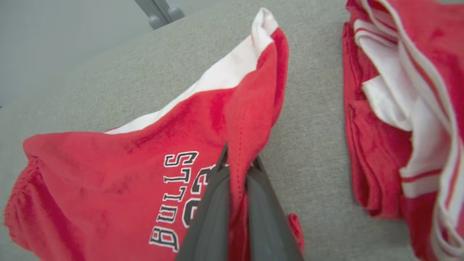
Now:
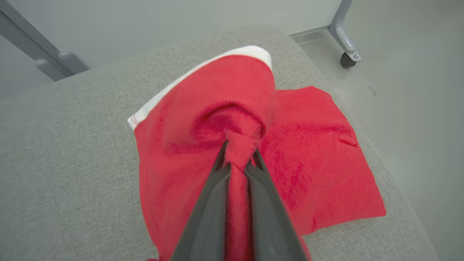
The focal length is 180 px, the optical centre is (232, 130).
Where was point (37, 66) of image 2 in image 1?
[150, 22]
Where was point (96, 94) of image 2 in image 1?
[224, 20]
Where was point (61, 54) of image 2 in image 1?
[170, 10]
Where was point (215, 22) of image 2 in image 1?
out of view
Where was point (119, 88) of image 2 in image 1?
[250, 13]
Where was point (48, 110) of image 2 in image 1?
[175, 39]
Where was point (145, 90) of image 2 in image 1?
[283, 11]
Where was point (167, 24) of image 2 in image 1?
out of view
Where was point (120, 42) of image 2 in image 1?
out of view
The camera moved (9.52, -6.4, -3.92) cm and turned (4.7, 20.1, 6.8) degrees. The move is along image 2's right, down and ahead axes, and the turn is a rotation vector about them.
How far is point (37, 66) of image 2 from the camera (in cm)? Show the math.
In image 1: (150, 22)
Lens distortion: too large to triangulate
Estimated depth ≈ 48.0 cm
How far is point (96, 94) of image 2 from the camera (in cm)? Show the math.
In image 1: (224, 20)
Lens distortion: small
With the camera's turn undone = (224, 20) rotated by (-4.7, -20.1, -6.8) degrees = (146, 36)
Shift in y = 36 - 94 = -58 px
Pixels from centre = 36 - 130 = -94 px
Depth = (focal length · move down - pixels from centre · move ahead) / shift = (180 · (-6.4) - (-94) · (-3.92)) / (-58) = (-1152 - 368.48) / (-58) = -1520.48 / (-58) = 26.2 cm
